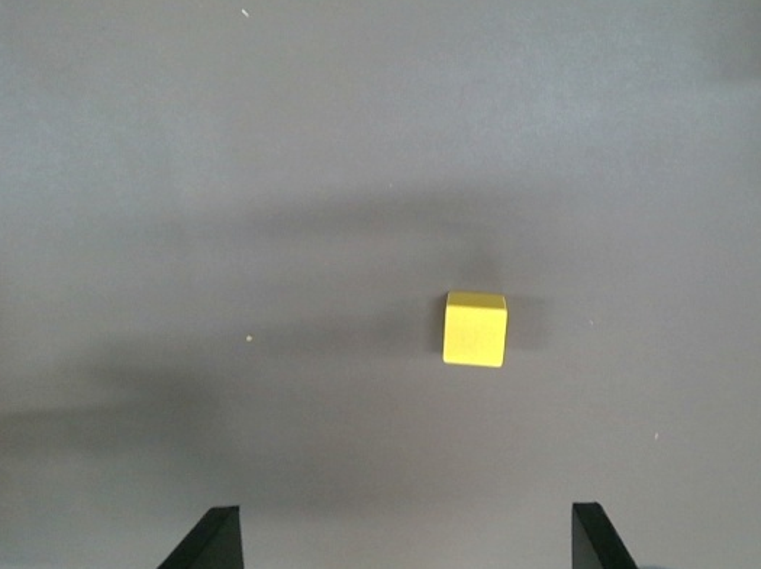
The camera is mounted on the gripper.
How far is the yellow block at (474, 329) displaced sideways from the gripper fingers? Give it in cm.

Right: 3.8 cm

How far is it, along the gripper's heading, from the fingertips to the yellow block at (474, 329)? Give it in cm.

Around 29.4 cm

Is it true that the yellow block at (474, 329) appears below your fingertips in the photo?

No

